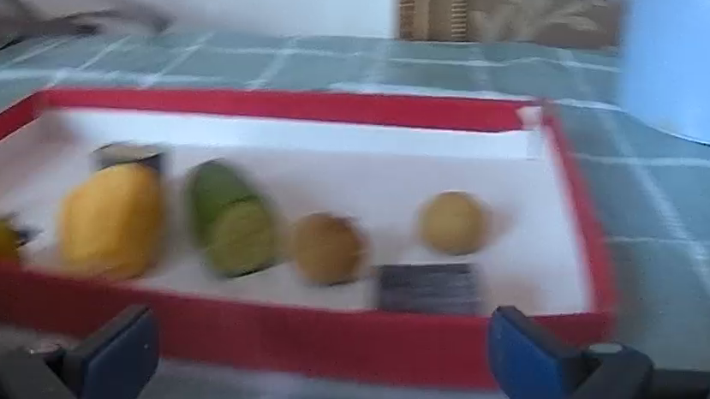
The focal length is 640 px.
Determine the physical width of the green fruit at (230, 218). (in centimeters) Probably around 3.3 cm.
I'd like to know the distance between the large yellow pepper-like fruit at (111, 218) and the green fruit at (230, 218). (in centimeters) About 5.0 cm.
